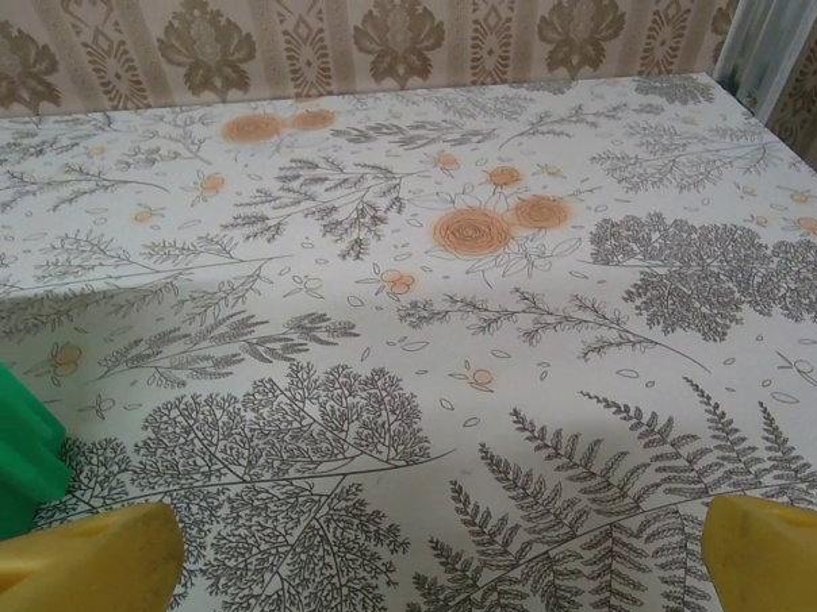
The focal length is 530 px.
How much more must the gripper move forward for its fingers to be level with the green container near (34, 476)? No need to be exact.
approx. 6 centimeters

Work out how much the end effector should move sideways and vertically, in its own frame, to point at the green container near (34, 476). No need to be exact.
left by 13 centimeters, down by 4 centimeters

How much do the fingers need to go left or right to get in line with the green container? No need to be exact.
left by 13 centimeters

